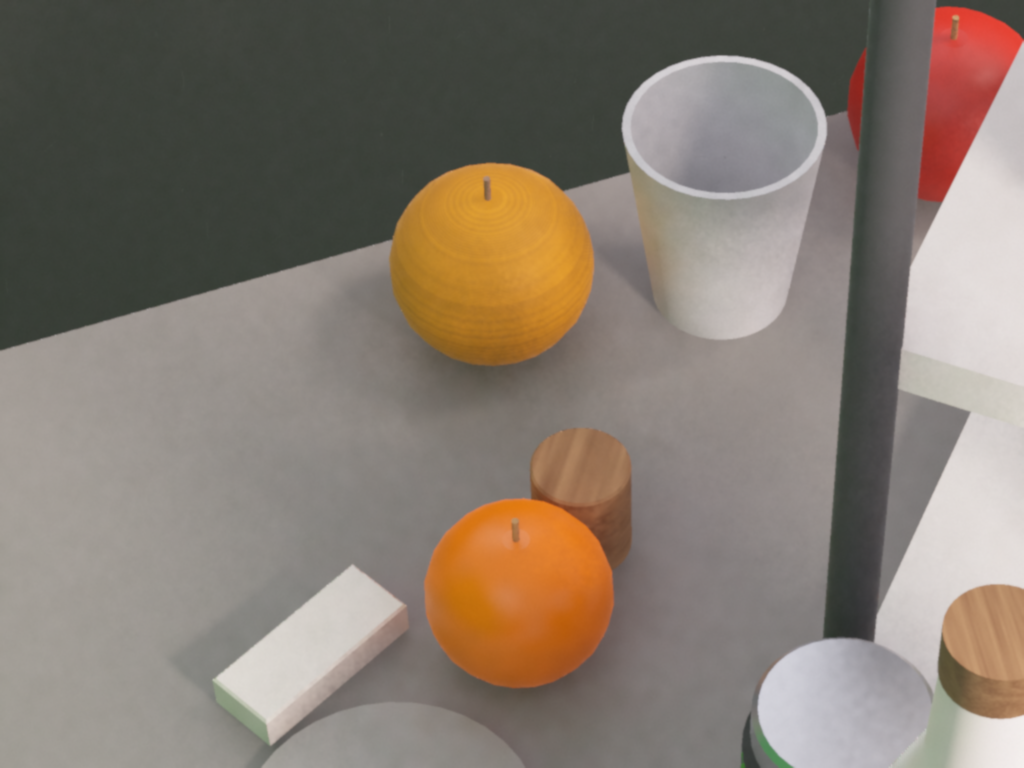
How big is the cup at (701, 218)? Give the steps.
Actual span ≈ 10.4 cm
Opposite edges: (675, 326), (741, 57)
Apparent span = √((741 − 675)² + (326 − 57)²) = 277 px
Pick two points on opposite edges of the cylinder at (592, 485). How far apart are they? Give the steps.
Actual span ≈ 4.1 cm
Opposite edges: (543, 441), (631, 520)
Apparent span = √((631 − 543)² + (520 − 441)²) = 118 px
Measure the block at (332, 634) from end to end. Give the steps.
Actual span ≈ 6.8 cm
Opposite edges: (236, 717), (385, 590)
Apparent span = √((385 − 236)² + (717 − 590)²) = 196 px
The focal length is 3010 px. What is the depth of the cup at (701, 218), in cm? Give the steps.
Depth = focal length × actual span / apparent span = 3010 × 10.4 / 277 = 113.0 cm
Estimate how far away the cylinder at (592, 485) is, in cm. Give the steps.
Depth = focal length × actual span / apparent span = 3010 × 4.1 / 118 = 104.6 cm
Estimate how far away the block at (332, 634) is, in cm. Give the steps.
Depth = focal length × actual span / apparent span = 3010 × 6.8 / 196 = 104.4 cm
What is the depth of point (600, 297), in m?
1.15
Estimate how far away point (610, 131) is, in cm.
155.9
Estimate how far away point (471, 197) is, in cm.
108.7
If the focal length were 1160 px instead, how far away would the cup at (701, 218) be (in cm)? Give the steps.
Depth = focal length × actual span / apparent span = 1160 × 10.4 / 277 = 43.6 cm
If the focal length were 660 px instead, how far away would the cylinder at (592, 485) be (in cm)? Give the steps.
Depth = focal length × actual span / apparent span = 660 × 4.1 / 118 = 22.9 cm
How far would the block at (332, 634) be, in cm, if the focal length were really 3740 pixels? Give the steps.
Depth = focal length × actual span / apparent span = 3740 × 6.8 / 196 = 129.8 cm
